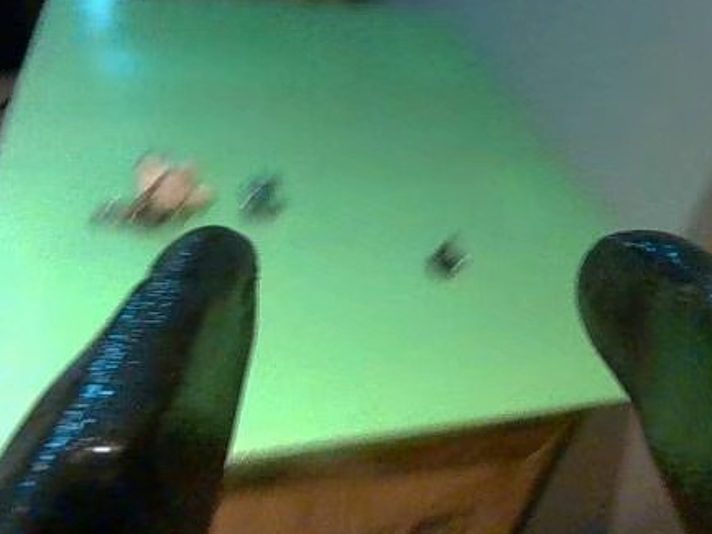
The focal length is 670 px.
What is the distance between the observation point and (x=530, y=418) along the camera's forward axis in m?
0.352

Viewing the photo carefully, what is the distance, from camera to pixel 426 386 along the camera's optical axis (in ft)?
1.171

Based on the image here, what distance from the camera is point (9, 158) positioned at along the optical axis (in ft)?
1.554

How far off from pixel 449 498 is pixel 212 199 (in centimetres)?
24.5

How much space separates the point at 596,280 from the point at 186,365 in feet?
0.206

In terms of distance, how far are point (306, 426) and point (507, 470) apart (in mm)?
132

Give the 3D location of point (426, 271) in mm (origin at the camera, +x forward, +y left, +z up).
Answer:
(424, -45, -3)

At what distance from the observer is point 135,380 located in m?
0.065

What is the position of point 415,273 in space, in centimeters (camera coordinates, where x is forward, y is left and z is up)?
(42.1, -3.8, -0.4)

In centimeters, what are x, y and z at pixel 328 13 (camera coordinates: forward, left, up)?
(78.8, 3.4, 30.8)

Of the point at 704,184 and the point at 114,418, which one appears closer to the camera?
the point at 114,418

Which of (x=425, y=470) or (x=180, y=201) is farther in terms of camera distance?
(x=180, y=201)

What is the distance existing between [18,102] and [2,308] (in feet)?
0.763

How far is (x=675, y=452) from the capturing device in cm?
8.1

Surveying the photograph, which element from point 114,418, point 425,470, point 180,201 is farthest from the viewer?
point 180,201

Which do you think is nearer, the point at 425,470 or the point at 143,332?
the point at 143,332

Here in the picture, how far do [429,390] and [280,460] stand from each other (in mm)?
86

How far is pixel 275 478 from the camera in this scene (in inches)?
13.15

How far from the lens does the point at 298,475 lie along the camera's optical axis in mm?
338

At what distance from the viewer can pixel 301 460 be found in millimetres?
330

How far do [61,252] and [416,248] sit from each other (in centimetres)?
22.1

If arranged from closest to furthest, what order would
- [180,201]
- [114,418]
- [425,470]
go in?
[114,418] < [425,470] < [180,201]

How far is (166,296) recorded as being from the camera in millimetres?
77
